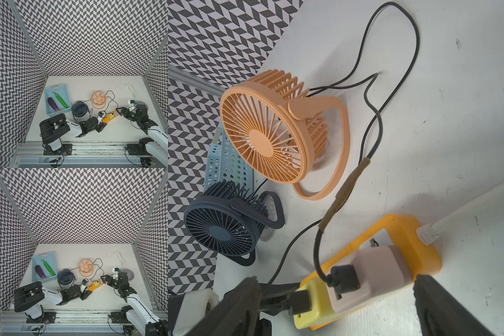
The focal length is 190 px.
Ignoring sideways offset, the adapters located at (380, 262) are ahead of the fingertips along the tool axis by 23 mm.
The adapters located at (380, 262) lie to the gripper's right.
